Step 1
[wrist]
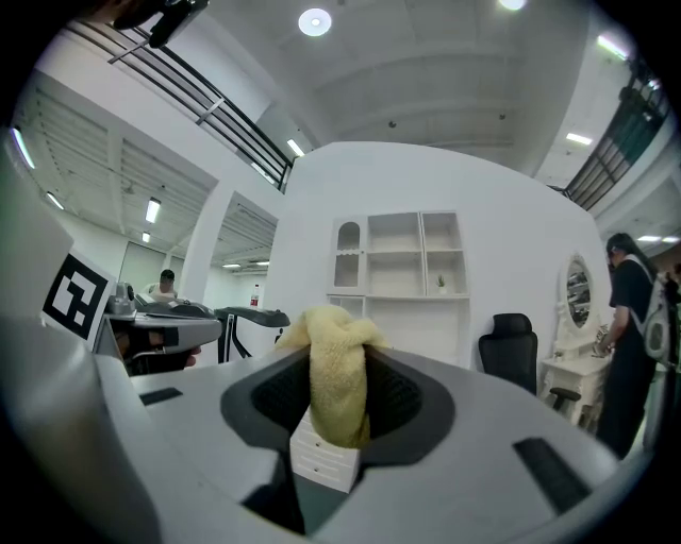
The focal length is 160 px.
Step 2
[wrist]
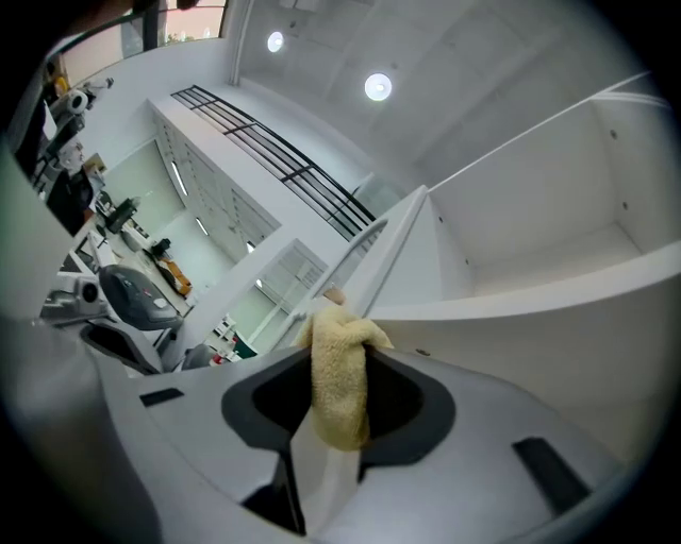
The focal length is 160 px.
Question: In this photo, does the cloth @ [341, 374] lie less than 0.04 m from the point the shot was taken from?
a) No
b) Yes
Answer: a

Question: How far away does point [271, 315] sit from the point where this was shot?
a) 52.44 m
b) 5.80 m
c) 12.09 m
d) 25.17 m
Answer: b

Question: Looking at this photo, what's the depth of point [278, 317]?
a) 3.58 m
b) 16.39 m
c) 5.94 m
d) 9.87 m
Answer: c

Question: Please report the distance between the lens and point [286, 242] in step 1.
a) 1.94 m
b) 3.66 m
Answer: a

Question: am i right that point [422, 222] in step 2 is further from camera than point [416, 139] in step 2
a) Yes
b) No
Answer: b

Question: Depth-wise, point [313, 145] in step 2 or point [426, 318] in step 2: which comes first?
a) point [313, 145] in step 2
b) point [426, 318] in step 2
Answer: b

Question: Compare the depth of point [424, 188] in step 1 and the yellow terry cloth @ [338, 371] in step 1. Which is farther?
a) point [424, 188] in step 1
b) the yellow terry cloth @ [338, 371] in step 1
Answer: a

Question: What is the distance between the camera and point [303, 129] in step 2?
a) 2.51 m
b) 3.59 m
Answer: a

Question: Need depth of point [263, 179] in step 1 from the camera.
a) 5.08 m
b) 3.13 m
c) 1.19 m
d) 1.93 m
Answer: d

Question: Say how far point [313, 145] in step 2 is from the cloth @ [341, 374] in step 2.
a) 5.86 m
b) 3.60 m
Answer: b

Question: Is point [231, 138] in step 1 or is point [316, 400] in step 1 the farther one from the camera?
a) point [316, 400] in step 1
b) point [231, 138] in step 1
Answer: b

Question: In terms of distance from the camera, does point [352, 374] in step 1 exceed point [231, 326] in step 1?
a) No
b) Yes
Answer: a

